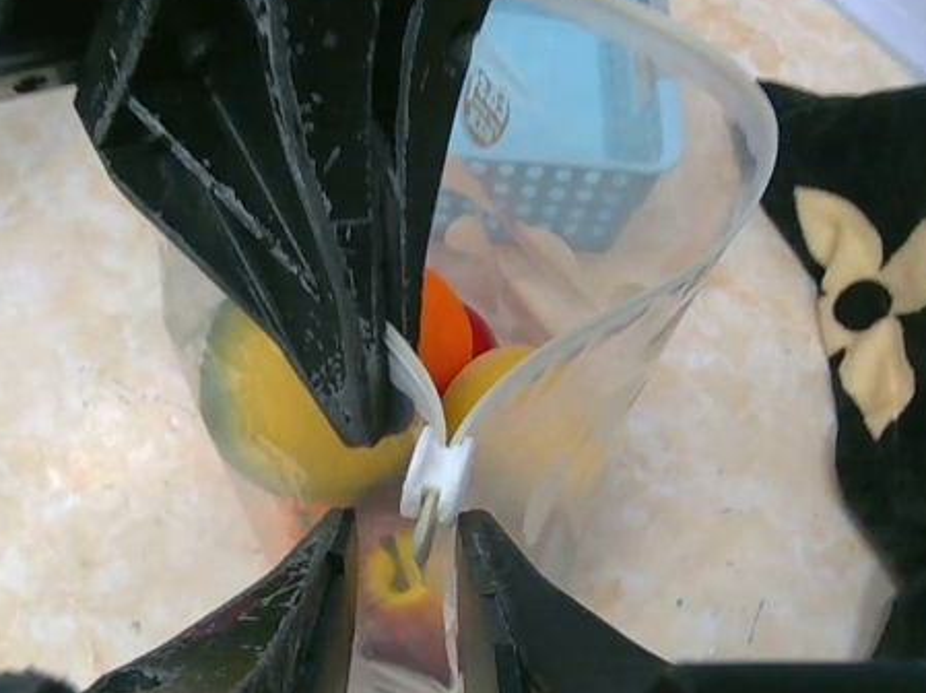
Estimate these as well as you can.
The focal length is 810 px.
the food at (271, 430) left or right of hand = Left.
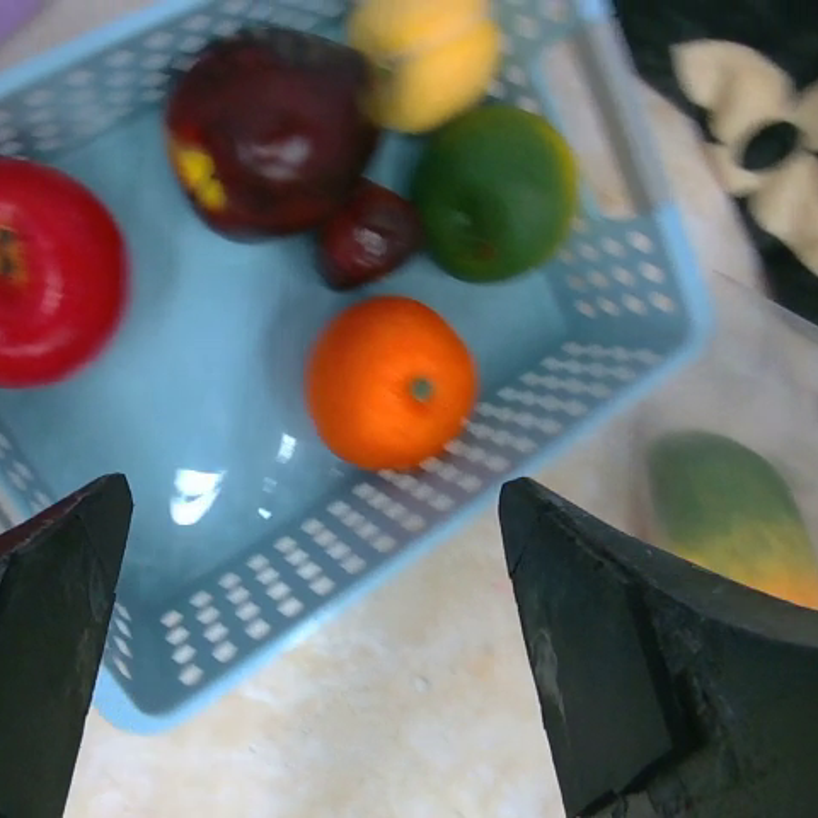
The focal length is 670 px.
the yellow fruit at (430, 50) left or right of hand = Right.
